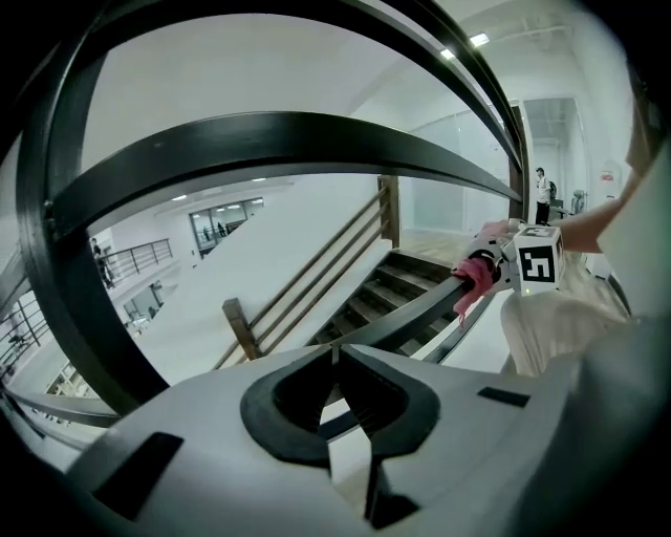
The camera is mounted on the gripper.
<question>For the log: distance between the surface at (245, 300) and the surface at (427, 186)?</question>
<answer>~4.23 meters</answer>
<question>For the log: distance between the surface at (254, 272) and the surface at (310, 278)?</question>
<answer>~0.66 meters</answer>
<question>For the log: distance between the surface at (287, 288) and the surface at (250, 241)?</question>
<answer>~0.69 meters</answer>
